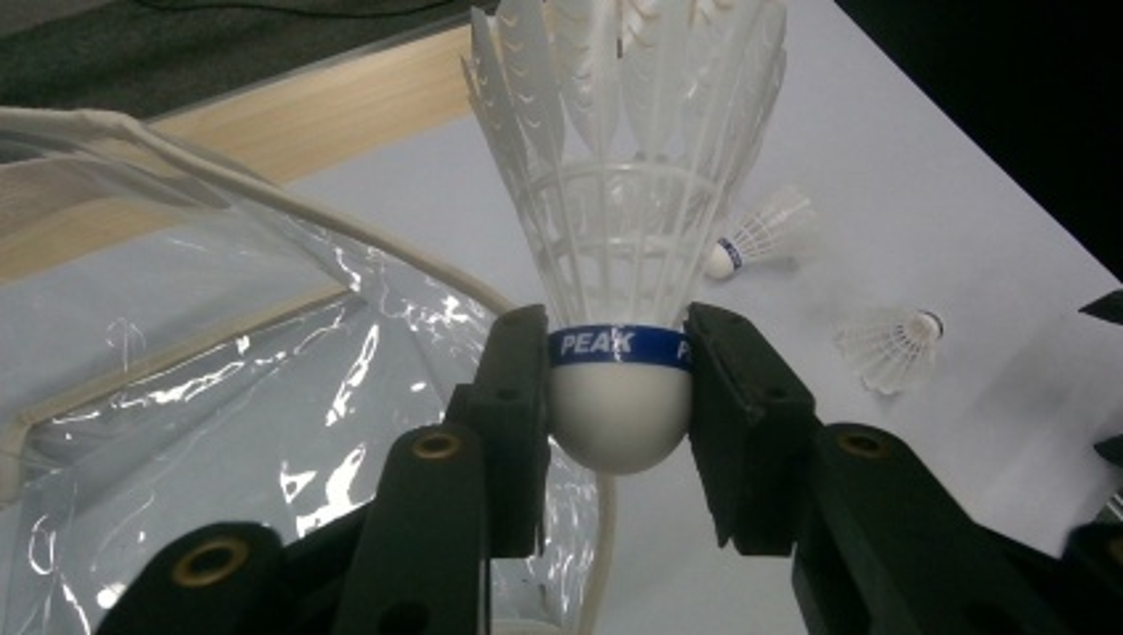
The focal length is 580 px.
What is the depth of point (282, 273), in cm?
36.1
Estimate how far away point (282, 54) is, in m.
1.251
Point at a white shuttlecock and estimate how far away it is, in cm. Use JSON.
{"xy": [885, 339], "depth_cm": 43.1}
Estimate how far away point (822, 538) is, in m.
0.069
